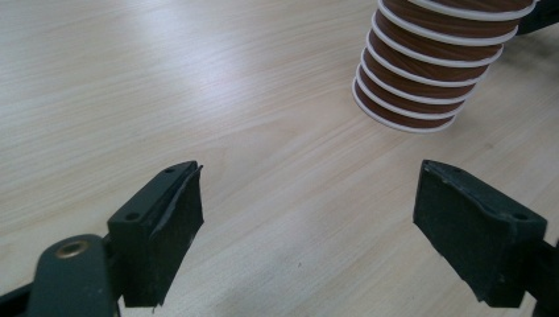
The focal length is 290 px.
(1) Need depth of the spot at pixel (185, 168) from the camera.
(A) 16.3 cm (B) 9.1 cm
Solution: (B)
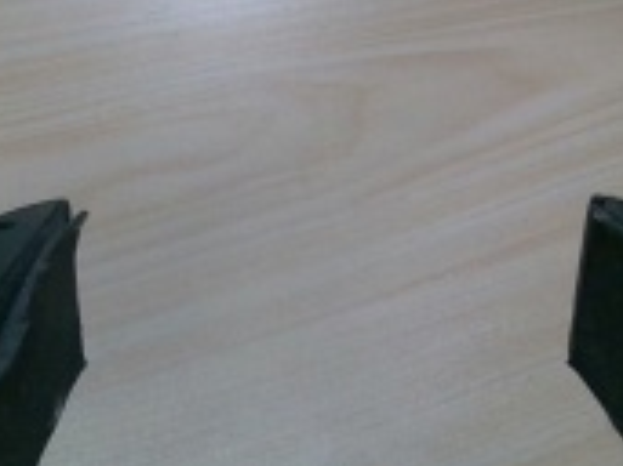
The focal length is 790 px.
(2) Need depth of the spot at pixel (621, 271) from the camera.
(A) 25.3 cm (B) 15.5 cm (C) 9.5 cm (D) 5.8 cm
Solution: (C)
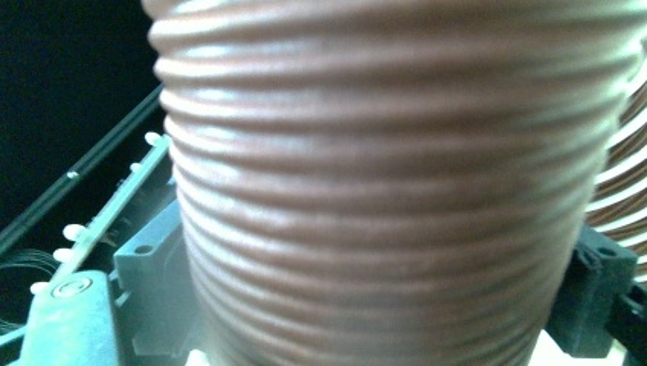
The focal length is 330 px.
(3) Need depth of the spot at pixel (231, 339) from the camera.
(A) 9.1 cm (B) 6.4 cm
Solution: (B)
